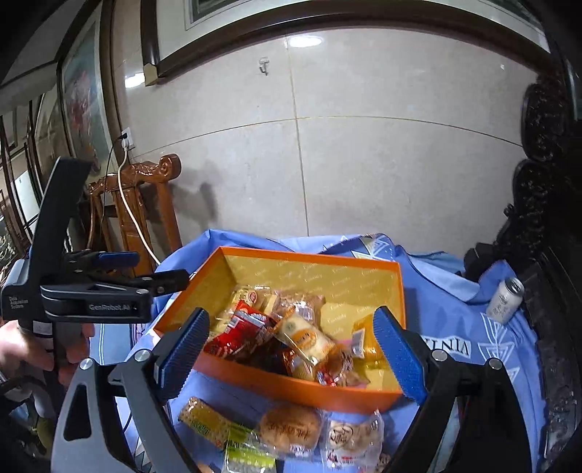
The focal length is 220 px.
<question>How big is the depth gap between the point at (243, 232) and the point at (239, 279)? Tell me briefly.</question>
<answer>Around 17.5 cm deeper.</answer>
<question>Give me the range from the camera to the point at (238, 345). Answer in a sentence.</question>
<answer>That's 32.0 cm.</answer>
<question>is the point at (422, 113) behind the point at (233, 292) depth-wise
Answer yes or no.</question>
<answer>No</answer>
<question>Checking: how far is the point at (422, 113) from the point at (318, 237)? Answer in a sentence.</question>
<answer>I get 37.4 cm.</answer>
<question>What's the distance between the point at (239, 279) and the point at (238, 345)? Answer in a sentence.</question>
<answer>That's roughly 17.3 cm.</answer>
<question>How much extra distance from the camera does the point at (318, 237) have compared with the point at (419, 302)? Tell me briefly.</question>
<answer>16.1 cm behind.</answer>
<question>Measure the point at (419, 302) to the point at (243, 232), straight line. Answer in a sentence.</question>
<answer>I'd say 49.8 cm.</answer>
